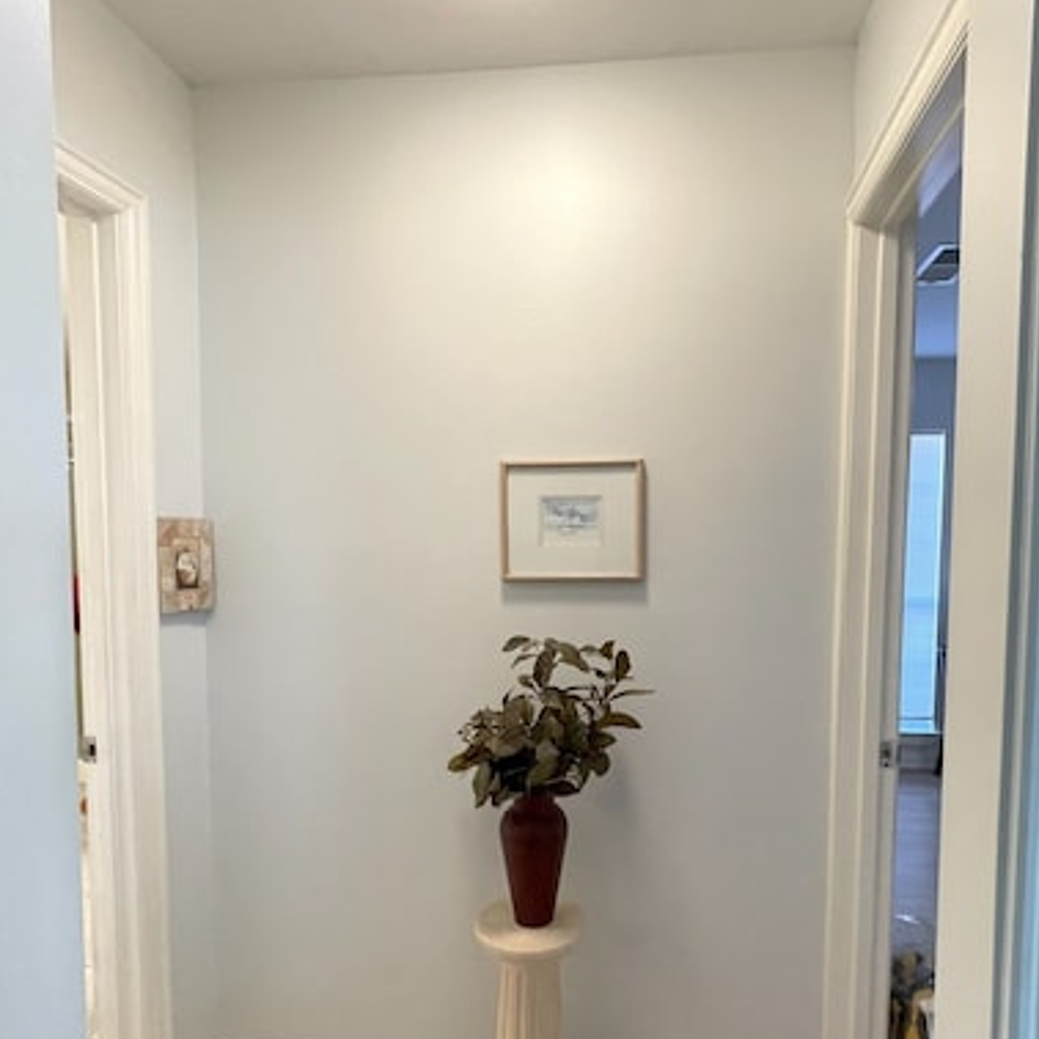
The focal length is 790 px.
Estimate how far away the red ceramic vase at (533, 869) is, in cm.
159.5
